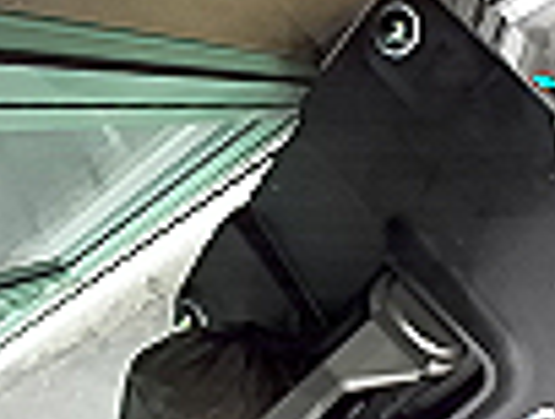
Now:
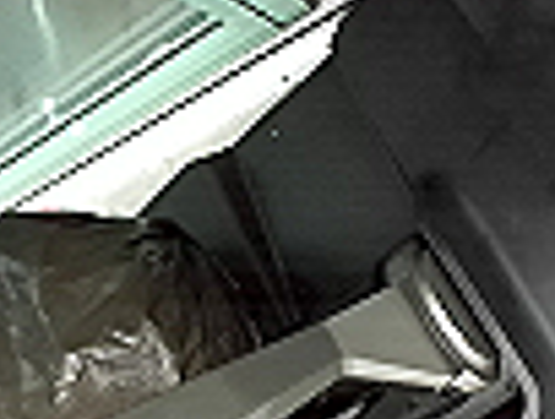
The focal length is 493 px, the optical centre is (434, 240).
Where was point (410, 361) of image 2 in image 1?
[388, 368]
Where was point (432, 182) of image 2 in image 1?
[393, 223]
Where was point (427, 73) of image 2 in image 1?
[372, 137]
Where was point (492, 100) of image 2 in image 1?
[424, 152]
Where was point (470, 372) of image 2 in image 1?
[436, 362]
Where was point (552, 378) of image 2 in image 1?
[501, 350]
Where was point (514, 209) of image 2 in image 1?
[455, 233]
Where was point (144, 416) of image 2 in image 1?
out of view
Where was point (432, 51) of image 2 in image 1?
[373, 119]
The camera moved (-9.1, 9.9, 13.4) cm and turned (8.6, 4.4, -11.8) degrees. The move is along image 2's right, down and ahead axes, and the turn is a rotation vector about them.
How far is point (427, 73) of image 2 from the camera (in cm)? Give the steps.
In image 1: (372, 137)
Lens distortion: small
With the camera's turn undone = (372, 137) rotated by (-8.6, -4.4, 11.8) degrees = (350, 197)
Parallax in y = 197 - 73 = 124 px
Pixels from centre = 197 - 240 = -43 px
Depth = (focal length * move down - pixels from centre * move ahead) / parallax = (493 * 9.9 - (-43) * 13.4) / 124 = (4880.7 - (-576.2)) / 124 = 5456.9 / 124 = 44.0 cm
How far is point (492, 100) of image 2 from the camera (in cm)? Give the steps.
In image 1: (424, 152)
Lens distortion: small
With the camera's turn undone = (424, 152) rotated by (-8.6, -4.4, 11.8) degrees = (397, 222)
Parallax in y = 222 - 100 = 122 px
Pixels from centre = 222 - 240 = -18 px
Depth = (focal length * move down - pixels from centre * move ahead) / parallax = (493 * 9.9 - (-18) * 13.4) / 122 = (4880.7 - (-241.2)) / 122 = 5121.9 / 122 = 42.0 cm
